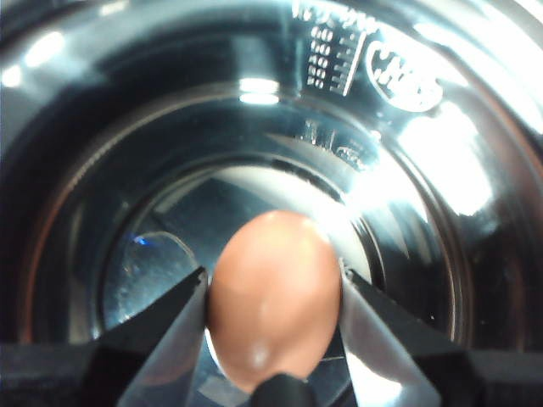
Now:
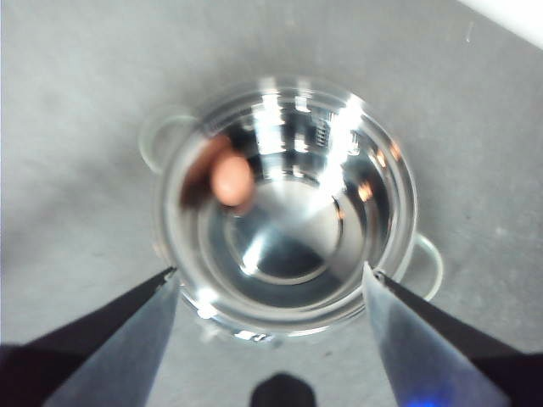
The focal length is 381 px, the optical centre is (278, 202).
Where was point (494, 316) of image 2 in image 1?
out of view
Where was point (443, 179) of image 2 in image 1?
out of view
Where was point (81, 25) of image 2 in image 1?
out of view
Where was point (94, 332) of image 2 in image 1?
on the gripper
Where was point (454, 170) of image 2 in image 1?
out of view
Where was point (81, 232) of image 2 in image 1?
out of view
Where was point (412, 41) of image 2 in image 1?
out of view
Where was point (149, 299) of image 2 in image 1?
on the gripper
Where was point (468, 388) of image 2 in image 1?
on the gripper
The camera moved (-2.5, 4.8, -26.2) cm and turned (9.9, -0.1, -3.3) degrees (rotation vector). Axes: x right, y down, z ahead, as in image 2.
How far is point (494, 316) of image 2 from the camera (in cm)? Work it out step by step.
In image 1: out of view, so can't triangulate
Estimated depth ≈ 42.5 cm
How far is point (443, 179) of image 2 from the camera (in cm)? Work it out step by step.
In image 1: out of view, so can't triangulate
Estimated depth ≈ 47.7 cm
